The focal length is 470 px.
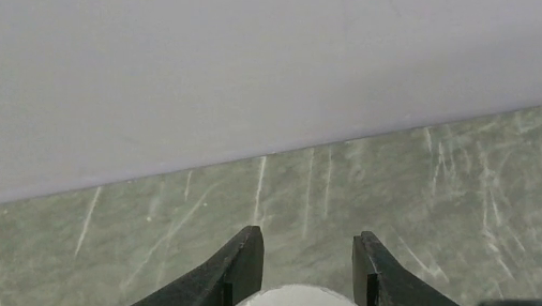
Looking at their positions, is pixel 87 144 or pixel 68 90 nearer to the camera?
pixel 68 90

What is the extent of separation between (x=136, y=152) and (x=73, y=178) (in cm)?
6.3

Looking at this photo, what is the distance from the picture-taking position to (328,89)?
39.2 centimetres

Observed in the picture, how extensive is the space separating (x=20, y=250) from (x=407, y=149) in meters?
0.350

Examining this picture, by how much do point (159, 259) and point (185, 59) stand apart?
6.56 inches

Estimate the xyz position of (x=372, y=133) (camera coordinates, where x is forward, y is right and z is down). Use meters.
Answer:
(0.453, 0.100, -0.019)

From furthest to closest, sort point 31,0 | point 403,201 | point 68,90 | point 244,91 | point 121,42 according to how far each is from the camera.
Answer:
1. point 403,201
2. point 244,91
3. point 68,90
4. point 121,42
5. point 31,0

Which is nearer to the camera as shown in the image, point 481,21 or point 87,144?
point 481,21

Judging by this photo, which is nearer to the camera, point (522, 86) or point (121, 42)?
point (121, 42)

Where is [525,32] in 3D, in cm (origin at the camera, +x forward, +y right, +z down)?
(37.3, 21.3, -10.2)

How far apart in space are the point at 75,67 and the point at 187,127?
0.324 ft

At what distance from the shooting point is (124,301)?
37.8 cm

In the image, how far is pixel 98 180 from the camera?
0.435 meters

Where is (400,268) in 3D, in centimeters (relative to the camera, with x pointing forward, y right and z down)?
(10.3, 3.0, 2.7)

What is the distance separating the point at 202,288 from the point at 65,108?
307 mm

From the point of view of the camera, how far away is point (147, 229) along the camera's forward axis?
41.0 centimetres

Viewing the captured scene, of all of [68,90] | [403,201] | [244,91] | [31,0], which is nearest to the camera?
[31,0]

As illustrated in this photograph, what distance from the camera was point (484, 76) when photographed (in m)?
0.410

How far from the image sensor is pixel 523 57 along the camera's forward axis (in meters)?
0.396

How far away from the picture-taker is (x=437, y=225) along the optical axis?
0.393 meters

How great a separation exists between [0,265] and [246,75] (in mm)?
256

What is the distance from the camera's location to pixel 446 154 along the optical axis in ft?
1.412

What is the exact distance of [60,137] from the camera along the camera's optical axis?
0.388 m
